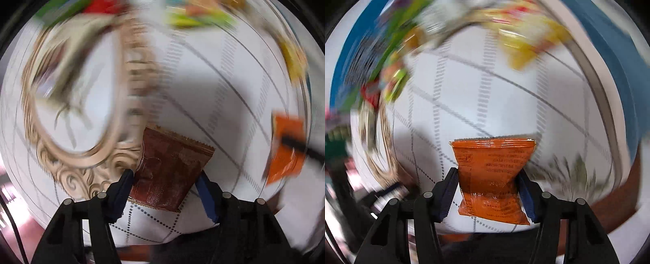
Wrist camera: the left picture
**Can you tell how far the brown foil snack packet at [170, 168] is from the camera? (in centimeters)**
about 11.0 centimeters

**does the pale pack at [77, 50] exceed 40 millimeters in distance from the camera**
yes

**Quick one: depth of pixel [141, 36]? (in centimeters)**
about 8.5 centimeters

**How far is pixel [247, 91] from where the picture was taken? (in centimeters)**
about 9.9 centimeters

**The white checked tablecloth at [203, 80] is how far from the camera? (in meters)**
about 0.098 meters

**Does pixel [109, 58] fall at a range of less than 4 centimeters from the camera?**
no

